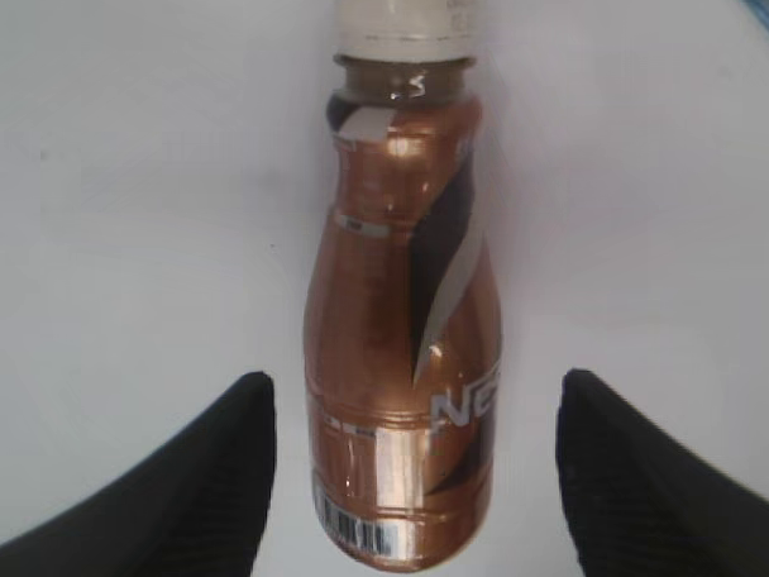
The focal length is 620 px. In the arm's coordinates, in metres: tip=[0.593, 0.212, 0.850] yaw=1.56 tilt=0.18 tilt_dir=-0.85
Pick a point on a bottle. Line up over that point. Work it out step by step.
Bottle: pixel (402, 305)
Spot straight below the gripper: (434, 323)
Gap right in the image ≈ -0.008 m
Gap up in the image ≈ 0.004 m
Image right, in the arm's axes = (cos(yaw), sin(yaw)) = (cos(1.56), sin(1.56)) = (0.011, 1.000)
Image up, in the arm's axes = (-sin(yaw), cos(yaw)) = (-1.000, 0.011)
Move = gap right × image right + gap up × image up = -0.008 × (0.011, 1.000) + 0.004 × (-1.000, 0.011) = (-0.004, -0.008) m
Goal = tip + move = (0.593, 0.212) + (-0.004, -0.008) = (0.589, 0.204) m
Distance to move = √((-0.004)² + (-0.008)²) = 0.009 m
Lined up before the move (within 0.02 m)? 0.009 < 0.02, so yes
